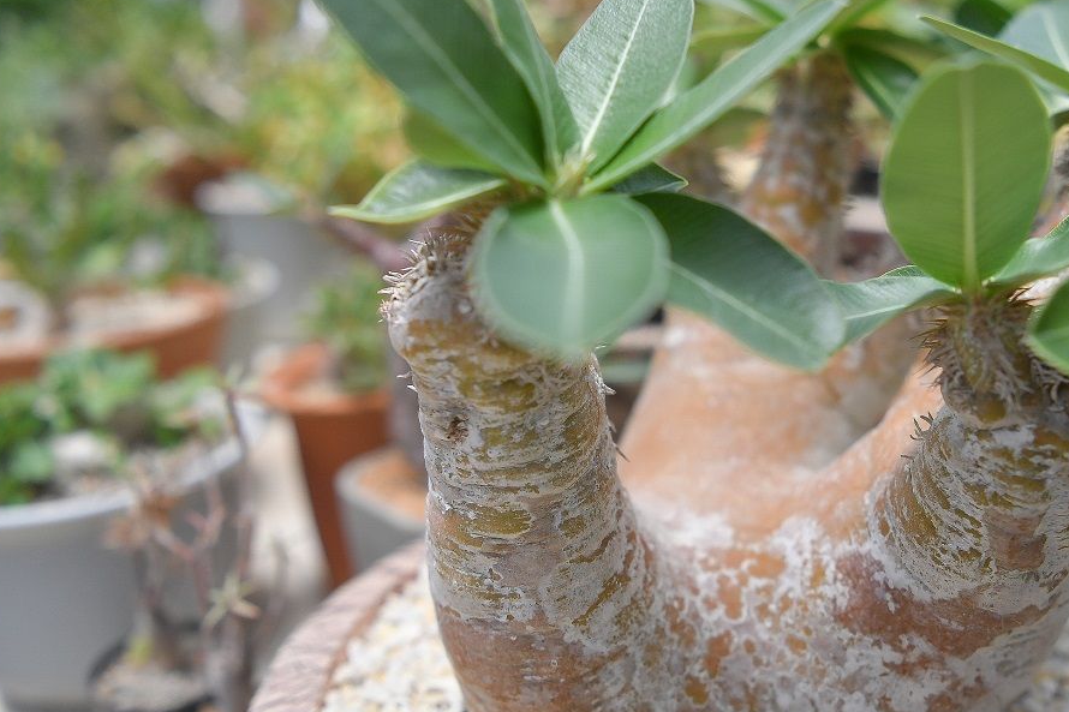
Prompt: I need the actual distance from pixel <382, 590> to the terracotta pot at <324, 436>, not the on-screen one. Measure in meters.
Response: 0.187 m

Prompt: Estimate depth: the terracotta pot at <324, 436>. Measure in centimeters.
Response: 49.9 cm

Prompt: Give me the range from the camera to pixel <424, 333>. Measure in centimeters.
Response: 20.0 cm

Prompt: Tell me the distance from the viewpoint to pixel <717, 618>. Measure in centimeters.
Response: 26.6 cm

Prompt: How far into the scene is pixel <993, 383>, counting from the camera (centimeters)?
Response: 20.5 cm

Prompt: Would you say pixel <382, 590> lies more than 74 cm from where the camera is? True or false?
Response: false

